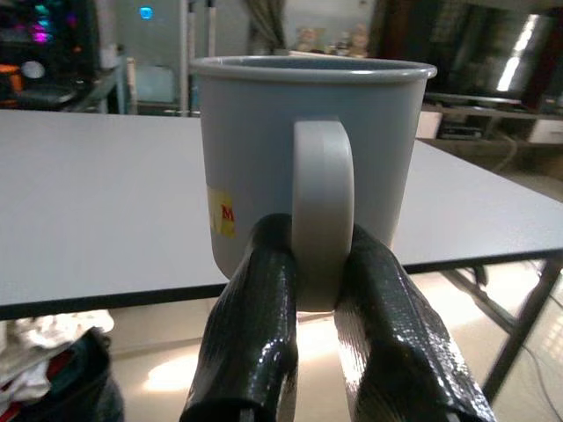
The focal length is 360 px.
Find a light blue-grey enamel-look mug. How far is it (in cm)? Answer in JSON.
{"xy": [303, 168], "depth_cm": 7.4}
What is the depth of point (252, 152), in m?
0.10
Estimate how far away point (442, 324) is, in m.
0.06
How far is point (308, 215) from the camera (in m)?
0.07
